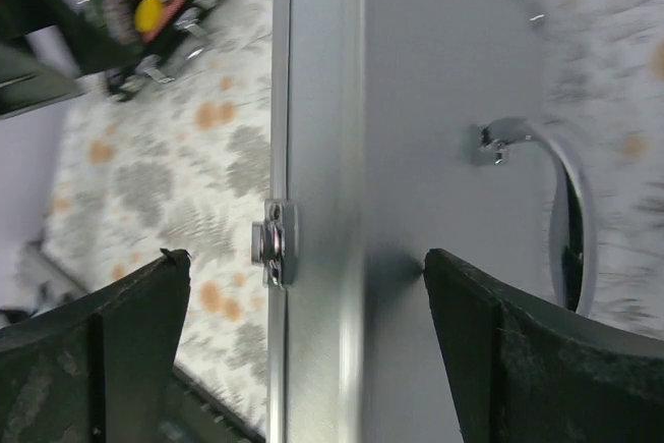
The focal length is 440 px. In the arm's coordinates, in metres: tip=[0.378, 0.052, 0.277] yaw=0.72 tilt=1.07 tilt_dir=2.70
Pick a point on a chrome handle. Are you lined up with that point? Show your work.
Chrome handle: pixel (507, 131)
Going straight down, the gripper lands at: (307, 257)
Error right in the image ≈ 0.045 m
Error up in the image ≈ 0.053 m
Image right, in the arm's axes = (cos(yaw), sin(yaw)) = (cos(0.72), sin(0.72)) = (0.752, 0.659)
Image up, in the arm's axes = (-sin(yaw), cos(yaw)) = (-0.659, 0.752)
Move = error right · image right + error up · image up = 0.045 · (0.752, 0.659) + 0.053 · (-0.659, 0.752) = (-0.001, 0.070) m
Goal = tip + move = (0.378, 0.052) + (-0.001, 0.070) = (0.377, 0.122) m
Distance to move = √((-0.001)² + 0.070²) = 0.070 m
Lined up (within 0.02 m)? 0.070 ≥ 0.02, so no
